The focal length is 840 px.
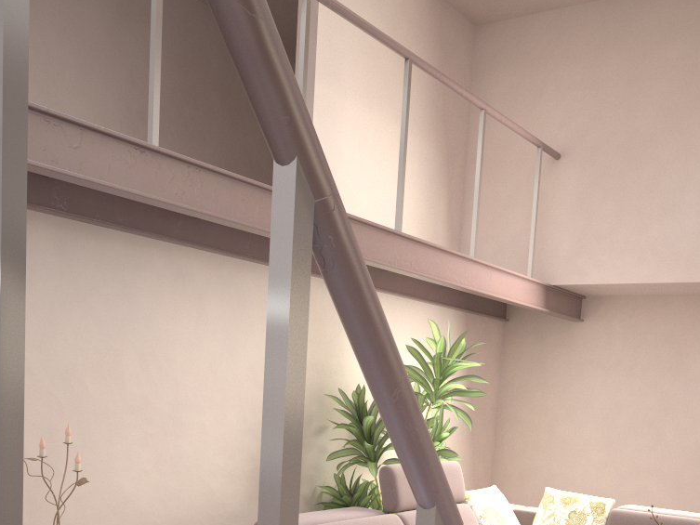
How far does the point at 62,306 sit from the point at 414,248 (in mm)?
2003

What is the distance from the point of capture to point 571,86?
265 inches

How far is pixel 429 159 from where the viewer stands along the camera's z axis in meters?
6.73

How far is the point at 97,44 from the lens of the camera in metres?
6.54

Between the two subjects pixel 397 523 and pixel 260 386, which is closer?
pixel 397 523

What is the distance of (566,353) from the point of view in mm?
7084

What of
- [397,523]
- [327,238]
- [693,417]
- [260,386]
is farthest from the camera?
[693,417]

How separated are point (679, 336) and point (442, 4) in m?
3.06

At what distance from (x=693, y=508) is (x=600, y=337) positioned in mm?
1581

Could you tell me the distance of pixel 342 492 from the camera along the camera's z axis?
5247 mm

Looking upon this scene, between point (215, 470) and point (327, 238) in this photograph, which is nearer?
point (327, 238)

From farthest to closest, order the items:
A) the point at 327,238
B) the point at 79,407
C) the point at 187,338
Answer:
the point at 187,338 > the point at 79,407 > the point at 327,238

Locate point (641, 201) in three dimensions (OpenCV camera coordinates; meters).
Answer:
(2.09, -0.43, 6.24)

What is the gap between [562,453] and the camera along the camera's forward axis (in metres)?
6.93

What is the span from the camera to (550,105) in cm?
682

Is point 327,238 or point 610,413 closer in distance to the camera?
point 327,238

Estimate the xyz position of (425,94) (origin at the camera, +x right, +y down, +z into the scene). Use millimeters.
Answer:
(562, -1187, 6709)

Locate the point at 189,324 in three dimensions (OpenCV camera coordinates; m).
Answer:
(-0.85, 0.33, 4.58)

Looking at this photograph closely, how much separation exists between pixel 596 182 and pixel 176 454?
12.4ft

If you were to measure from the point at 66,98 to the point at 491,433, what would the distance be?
13.6 feet

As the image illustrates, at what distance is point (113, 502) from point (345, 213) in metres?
3.59

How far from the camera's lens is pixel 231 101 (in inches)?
298

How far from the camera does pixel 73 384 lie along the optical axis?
13.1 feet
